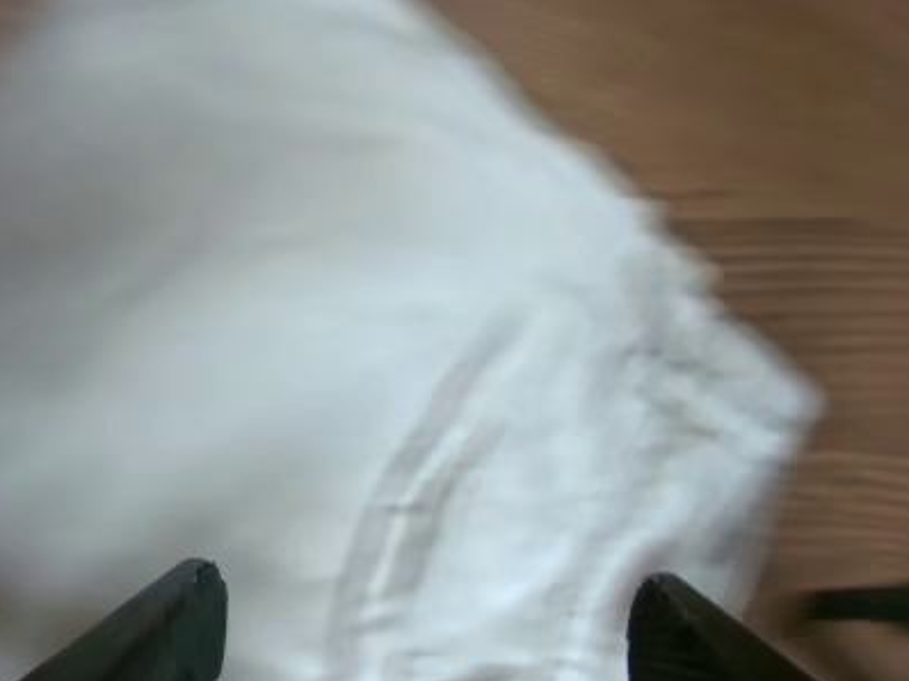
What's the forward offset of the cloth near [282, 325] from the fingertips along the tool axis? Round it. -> 6 in
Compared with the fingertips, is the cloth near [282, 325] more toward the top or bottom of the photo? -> top
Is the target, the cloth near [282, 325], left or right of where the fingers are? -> left
